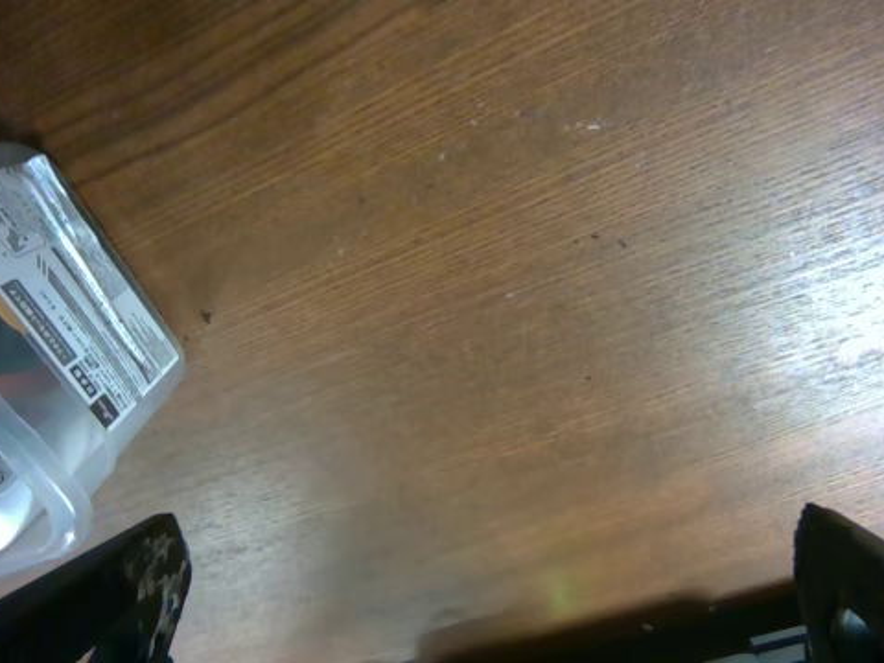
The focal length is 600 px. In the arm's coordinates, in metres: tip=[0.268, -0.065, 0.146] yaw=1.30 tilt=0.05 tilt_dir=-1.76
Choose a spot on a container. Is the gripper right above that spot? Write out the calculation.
Container: at (34, 356)
Where the gripper would land: (488, 250)
Error right in the image ≈ -0.142 m
Error up in the image ≈ -0.016 m
Image right, in the arm's axes = (cos(yaw), sin(yaw)) = (cos(1.30), sin(1.30)) = (0.267, 0.964)
Image up, in the arm's axes = (-sin(yaw), cos(yaw)) = (-0.964, 0.267)
Move = error right · image right + error up · image up = -0.142 · (0.267, 0.964) + (-0.016) · (-0.964, 0.267) = (-0.022, -0.141) m
New position = tip + move = (0.268, -0.065) + (-0.022, -0.141) = (0.246, -0.206) m
Distance to move = √((-0.022)² + (-0.141)²) = 0.143 m
Lined up (within 0.02 m)? 0.143 ≥ 0.02, so no
